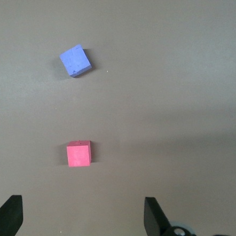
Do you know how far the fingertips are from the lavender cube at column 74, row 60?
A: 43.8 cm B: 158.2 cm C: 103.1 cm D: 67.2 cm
A

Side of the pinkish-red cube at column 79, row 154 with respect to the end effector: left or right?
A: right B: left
B

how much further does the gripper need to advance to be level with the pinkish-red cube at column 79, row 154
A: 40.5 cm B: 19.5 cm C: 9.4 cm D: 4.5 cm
A

